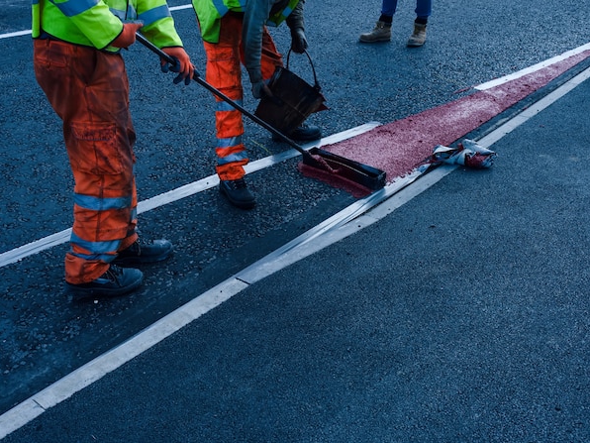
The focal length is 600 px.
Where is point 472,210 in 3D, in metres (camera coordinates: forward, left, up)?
(4.24, -1.25, 0.08)

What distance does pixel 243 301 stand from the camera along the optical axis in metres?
3.28

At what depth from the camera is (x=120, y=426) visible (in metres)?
2.54

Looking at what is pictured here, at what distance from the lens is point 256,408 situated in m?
2.65

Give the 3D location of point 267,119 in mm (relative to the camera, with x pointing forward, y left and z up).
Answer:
(4355, 197, 739)

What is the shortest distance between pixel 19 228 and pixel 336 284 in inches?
81.0

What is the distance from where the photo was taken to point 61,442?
2454mm

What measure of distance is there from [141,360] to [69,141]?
44.1 inches

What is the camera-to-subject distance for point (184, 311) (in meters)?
3.19

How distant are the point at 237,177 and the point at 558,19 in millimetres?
6837

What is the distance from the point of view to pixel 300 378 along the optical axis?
282 centimetres

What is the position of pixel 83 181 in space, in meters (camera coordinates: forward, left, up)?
(3.00, 1.06, 0.20)

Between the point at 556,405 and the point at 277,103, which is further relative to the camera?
the point at 277,103

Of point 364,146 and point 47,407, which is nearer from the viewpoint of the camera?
point 47,407

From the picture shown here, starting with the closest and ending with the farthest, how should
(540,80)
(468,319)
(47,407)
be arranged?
1. (47,407)
2. (468,319)
3. (540,80)

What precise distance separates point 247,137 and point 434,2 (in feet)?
18.9

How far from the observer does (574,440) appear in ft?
8.25

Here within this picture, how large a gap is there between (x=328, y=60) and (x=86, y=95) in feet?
14.6

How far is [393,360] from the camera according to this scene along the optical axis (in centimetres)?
292

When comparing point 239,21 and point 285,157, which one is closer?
point 239,21

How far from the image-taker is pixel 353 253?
3.75 m

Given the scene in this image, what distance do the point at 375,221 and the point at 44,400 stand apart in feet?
7.66

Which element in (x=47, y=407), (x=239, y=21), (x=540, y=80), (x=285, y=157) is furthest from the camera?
(x=540, y=80)
